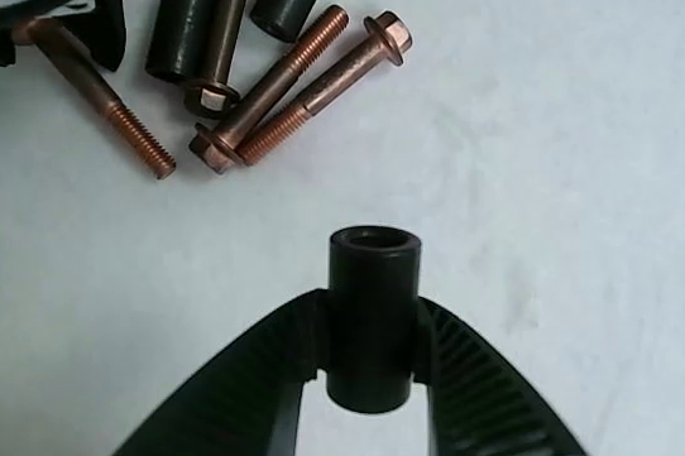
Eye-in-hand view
The span of the black sleeve along its longest direction is 4.4 cm.
The width across the black sleeve works out to 2.1 cm.
